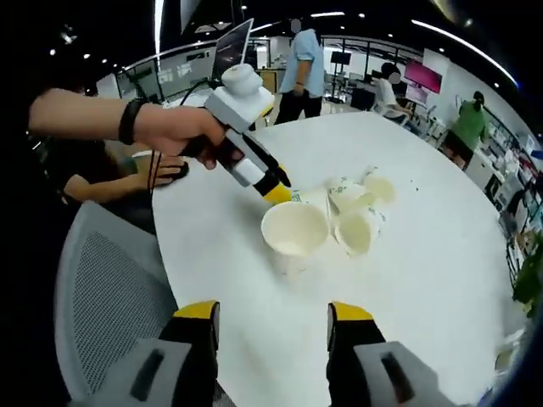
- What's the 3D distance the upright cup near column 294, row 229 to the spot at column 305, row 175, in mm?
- 222 mm.
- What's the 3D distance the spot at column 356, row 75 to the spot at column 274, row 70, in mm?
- 1938 mm.
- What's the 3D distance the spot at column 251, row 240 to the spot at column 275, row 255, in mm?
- 48 mm.
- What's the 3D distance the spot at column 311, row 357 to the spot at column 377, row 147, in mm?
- 647 mm.
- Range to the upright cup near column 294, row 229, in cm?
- 21.3 cm.
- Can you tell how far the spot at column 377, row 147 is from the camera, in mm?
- 523 mm.
